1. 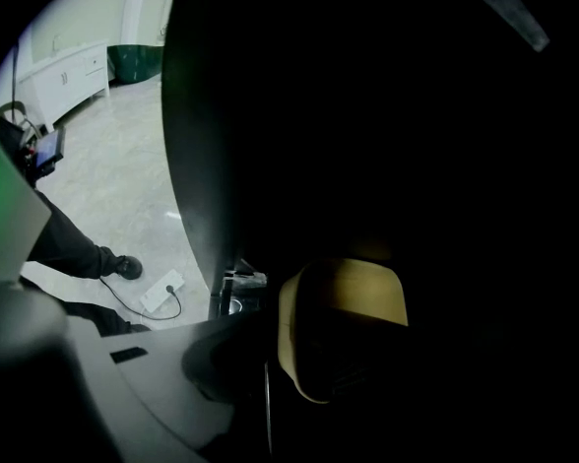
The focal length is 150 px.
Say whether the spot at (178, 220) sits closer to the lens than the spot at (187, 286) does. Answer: Nope.
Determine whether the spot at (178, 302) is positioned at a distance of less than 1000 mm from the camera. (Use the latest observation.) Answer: Yep.
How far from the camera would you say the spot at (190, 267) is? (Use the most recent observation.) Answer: 696 mm.
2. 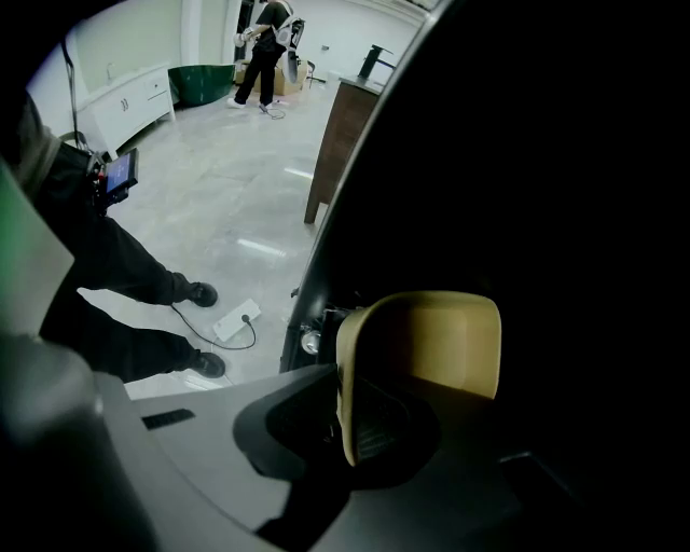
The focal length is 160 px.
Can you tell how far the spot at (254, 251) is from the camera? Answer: 825 mm.
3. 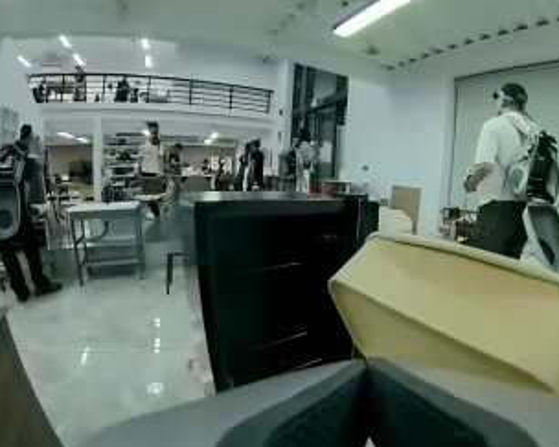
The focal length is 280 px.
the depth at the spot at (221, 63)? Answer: 5030 mm.
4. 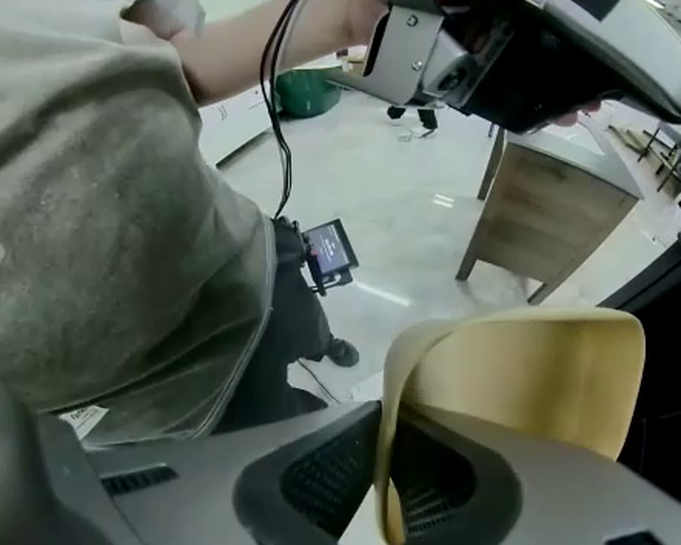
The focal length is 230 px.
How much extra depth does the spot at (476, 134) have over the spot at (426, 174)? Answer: 308 mm.
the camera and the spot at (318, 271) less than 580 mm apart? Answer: Yep.
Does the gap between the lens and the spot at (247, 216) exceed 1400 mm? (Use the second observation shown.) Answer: Nope.
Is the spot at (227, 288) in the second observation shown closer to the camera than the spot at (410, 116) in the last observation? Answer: Yep.
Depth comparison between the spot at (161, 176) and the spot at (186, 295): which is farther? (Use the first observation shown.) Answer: The spot at (161, 176).
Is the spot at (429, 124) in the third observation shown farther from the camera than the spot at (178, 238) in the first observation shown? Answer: Yep.
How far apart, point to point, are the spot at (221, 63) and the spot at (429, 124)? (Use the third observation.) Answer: 3973 mm.
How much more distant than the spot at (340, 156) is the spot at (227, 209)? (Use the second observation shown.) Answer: 267 mm.
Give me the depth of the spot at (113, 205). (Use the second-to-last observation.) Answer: 3021 mm.
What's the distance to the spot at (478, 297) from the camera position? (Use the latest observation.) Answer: 1035 mm.
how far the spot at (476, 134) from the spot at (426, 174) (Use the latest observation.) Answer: 1035 mm.
